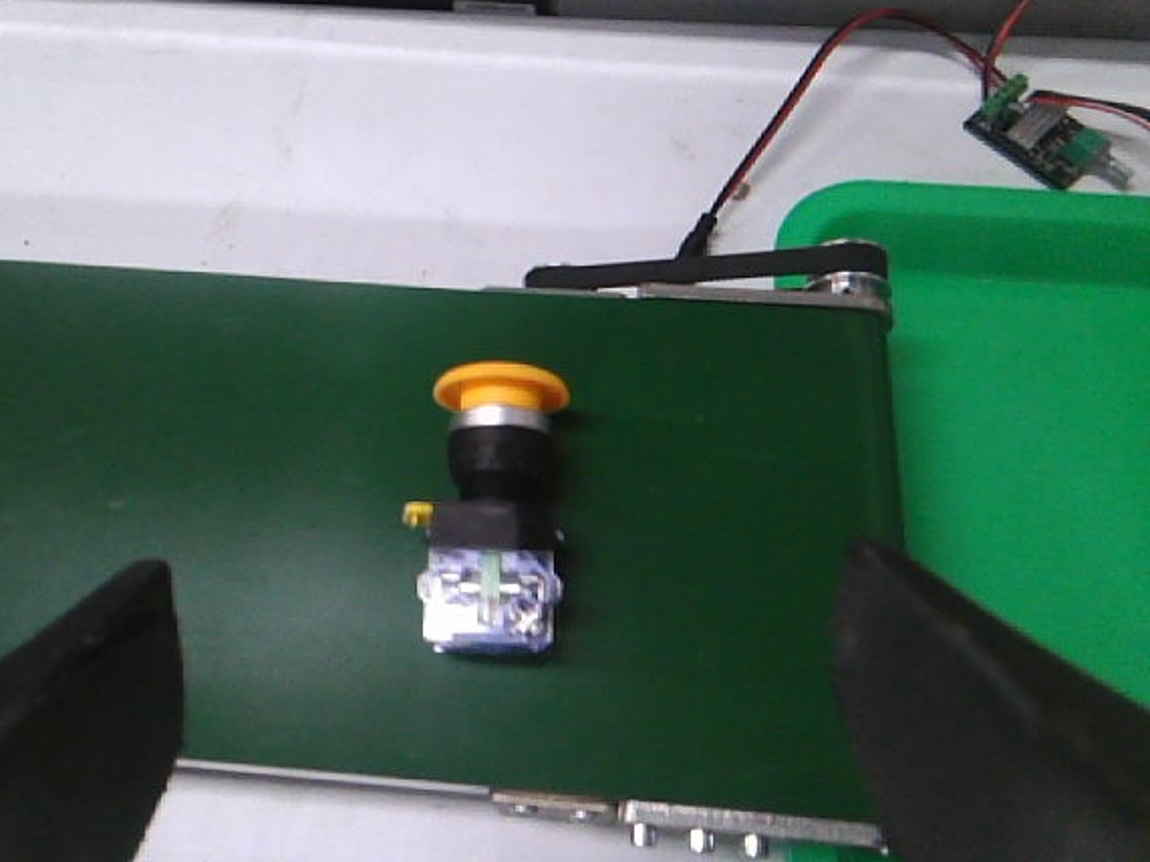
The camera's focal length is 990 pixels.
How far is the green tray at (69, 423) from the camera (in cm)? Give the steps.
Actual size: about 14.2 cm
Edge pixels: (357, 772), (387, 288)
Size in pixels = sqrt((387 - 357)^2 + (772 - 288)^2) = 485 px
Distance from the camera = focal length * actual size / size in pixels = 990 * 14.2 / 485 = 29.0 cm
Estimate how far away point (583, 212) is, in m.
0.409
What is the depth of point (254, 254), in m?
0.404
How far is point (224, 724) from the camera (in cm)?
26.2
